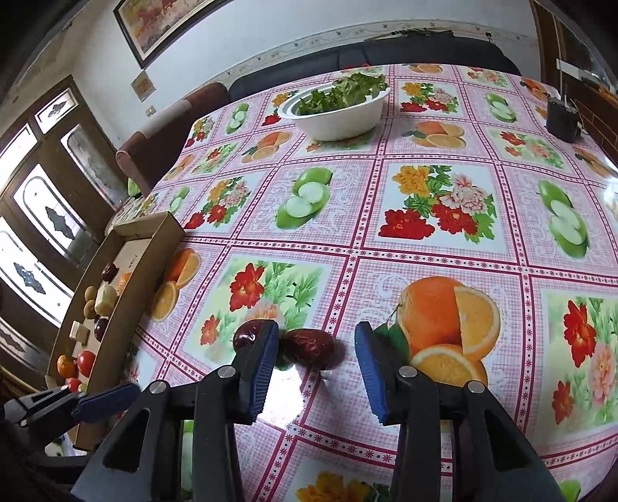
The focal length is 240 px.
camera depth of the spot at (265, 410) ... 11.9 centimeters.
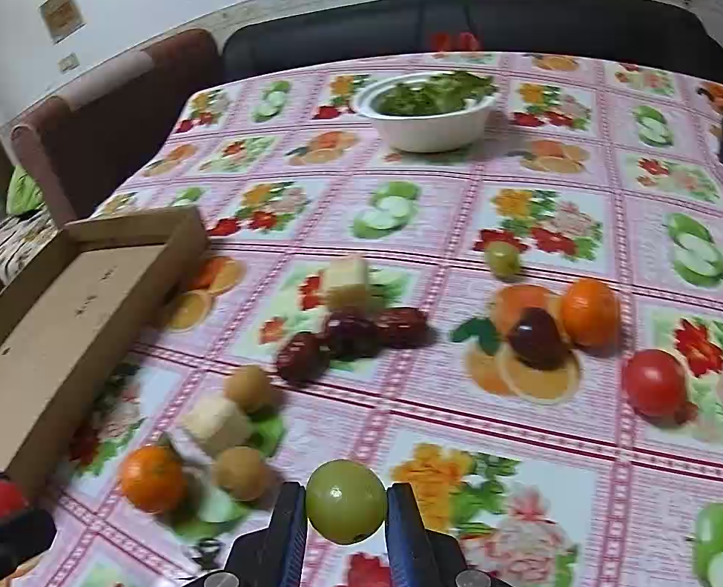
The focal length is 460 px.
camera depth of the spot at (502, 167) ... 39.4 centimeters.
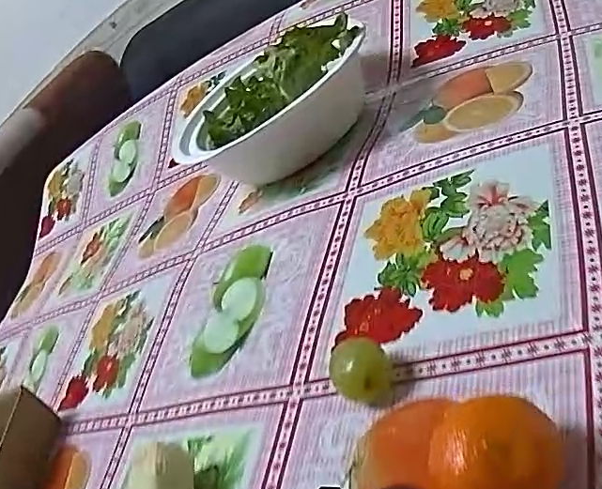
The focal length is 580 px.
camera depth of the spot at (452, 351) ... 19.8 centimeters.
